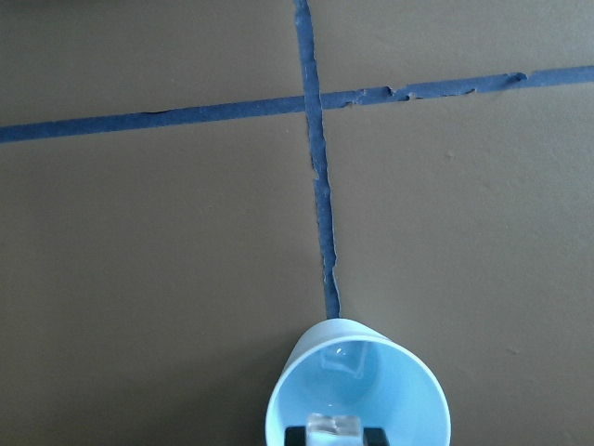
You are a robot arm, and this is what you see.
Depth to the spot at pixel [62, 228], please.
The depth is 26 centimeters.
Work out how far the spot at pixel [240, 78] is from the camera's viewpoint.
26 centimeters or so.
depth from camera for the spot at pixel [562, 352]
Roughly 26 centimeters from the viewpoint.
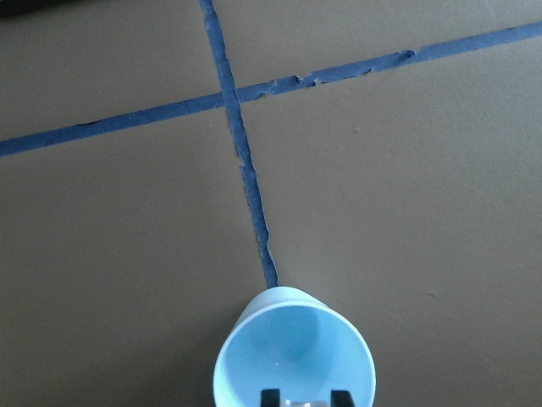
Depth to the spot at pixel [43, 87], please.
The depth is 26 centimeters.
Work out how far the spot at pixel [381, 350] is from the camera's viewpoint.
27 centimeters or so.
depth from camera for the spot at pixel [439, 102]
Roughly 27 centimeters from the viewpoint.
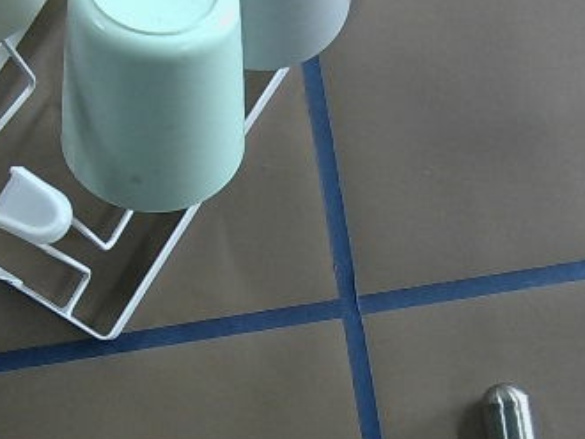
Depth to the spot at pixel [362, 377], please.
The depth is 41 centimeters.
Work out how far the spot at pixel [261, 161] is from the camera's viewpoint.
43 centimeters or so.
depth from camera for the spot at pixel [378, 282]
Roughly 42 centimeters from the viewpoint.
